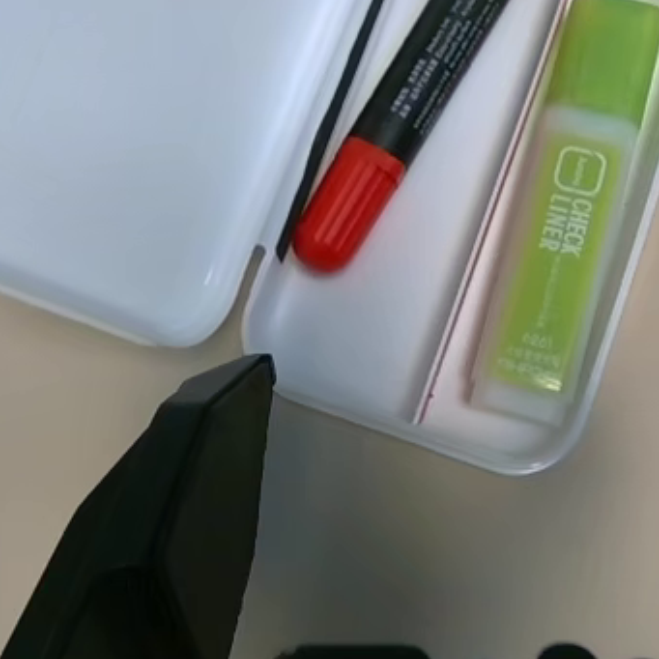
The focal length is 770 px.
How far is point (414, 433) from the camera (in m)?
0.187
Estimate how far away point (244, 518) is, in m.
0.102
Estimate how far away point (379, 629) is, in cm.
18.3
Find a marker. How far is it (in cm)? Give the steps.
Pixel: (402, 113)
Edge pixels: (400, 52), (456, 86)
Apparent size = √((456 - 400)² + (86 - 52)²) = 66 px
True size ≈ 1.7 cm
Depth = focal length × true size / apparent size = 770 × 1.7 / 66 = 19.8 cm
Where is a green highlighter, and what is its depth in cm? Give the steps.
Pixel: (526, 373)
Edge pixels: (521, 194), (618, 219)
Apparent size = √((618 - 521)² + (219 - 194)²) = 100 px
True size ≈ 2.5 cm
Depth = focal length × true size / apparent size = 770 × 2.5 / 100 = 19.2 cm
